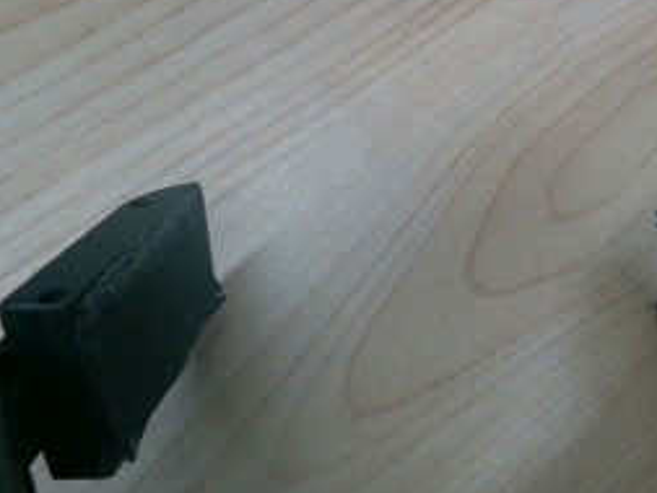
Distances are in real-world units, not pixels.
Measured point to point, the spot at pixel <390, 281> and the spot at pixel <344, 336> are 1.3 centimeters apart.
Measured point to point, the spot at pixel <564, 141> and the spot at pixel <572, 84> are 1.5 centimeters apart.
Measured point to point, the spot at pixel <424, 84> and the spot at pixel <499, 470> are 7.6 centimeters apart.
